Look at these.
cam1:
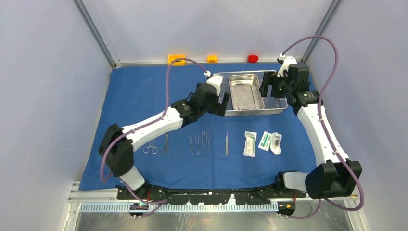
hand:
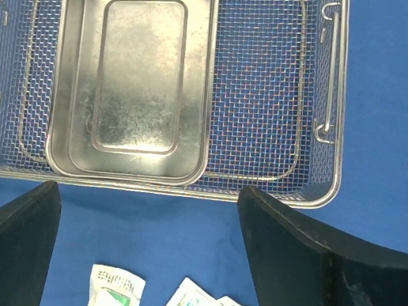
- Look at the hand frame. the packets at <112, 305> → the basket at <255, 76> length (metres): 0.286
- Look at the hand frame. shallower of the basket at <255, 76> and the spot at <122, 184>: spot at <122, 184>
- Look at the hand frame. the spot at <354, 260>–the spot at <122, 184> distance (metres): 0.252
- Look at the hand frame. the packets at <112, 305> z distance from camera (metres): 0.351
